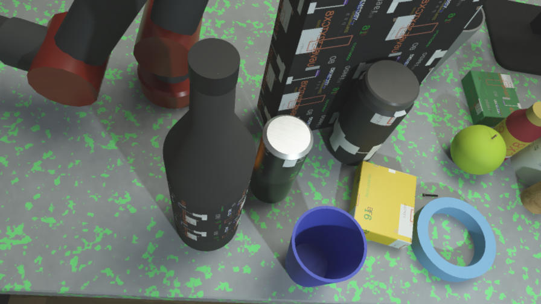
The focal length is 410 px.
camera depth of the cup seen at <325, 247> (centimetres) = 48.9
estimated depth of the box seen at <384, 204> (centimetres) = 51.3
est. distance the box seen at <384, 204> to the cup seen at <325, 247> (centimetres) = 9.4
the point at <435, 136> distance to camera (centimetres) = 61.0
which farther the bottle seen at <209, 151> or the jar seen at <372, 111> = jar
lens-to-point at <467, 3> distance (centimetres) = 42.4
